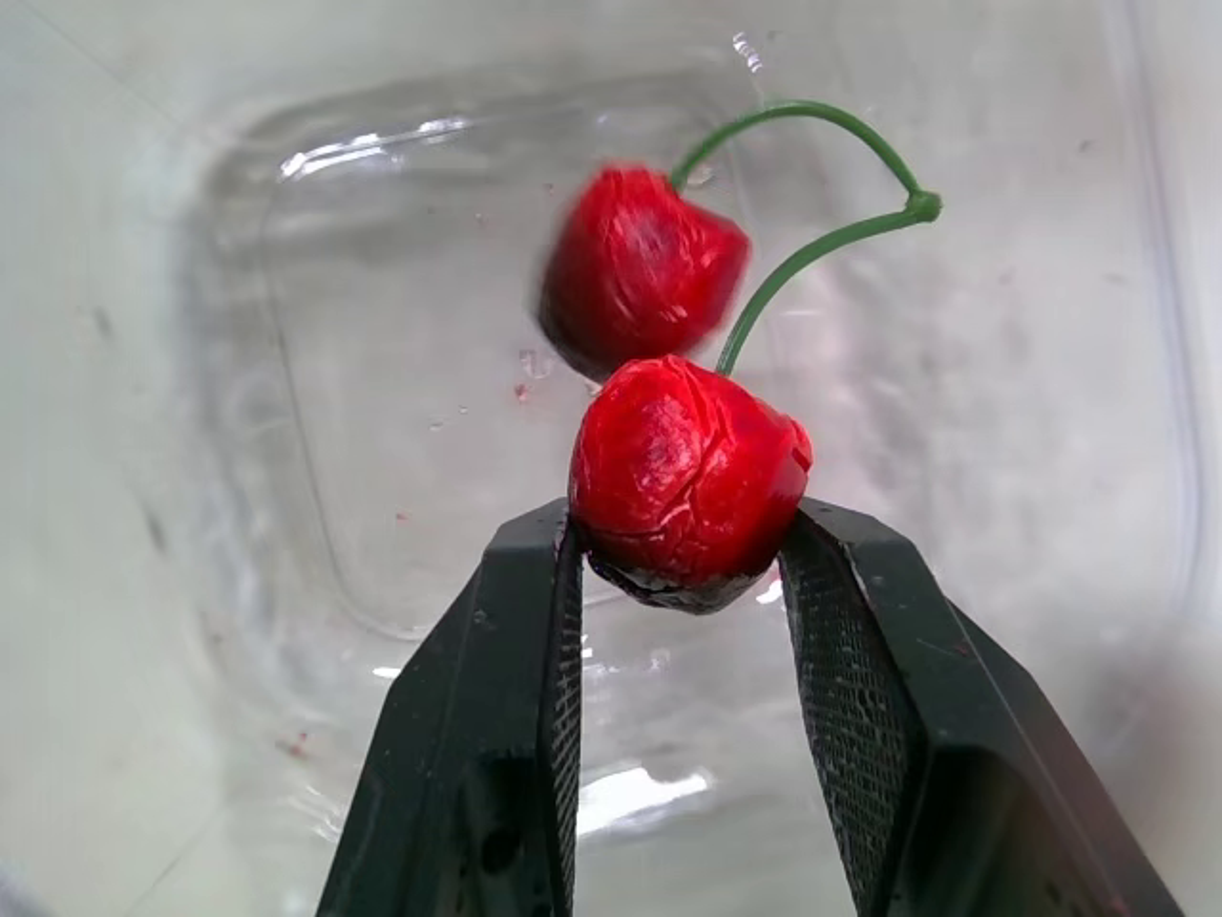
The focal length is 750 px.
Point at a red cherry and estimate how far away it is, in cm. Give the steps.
Location: (690, 469)
Endpoints: (630, 593), (729, 380)
Apparent span = √((729 - 630)² + (593 - 380)²) = 235 px
Real span ≈ 2.8 cm
Depth = focal length × real span / apparent span = 750 × 2.8 / 235 = 8.9 cm
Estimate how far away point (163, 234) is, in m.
0.146
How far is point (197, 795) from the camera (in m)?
0.150
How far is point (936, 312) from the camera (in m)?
0.154
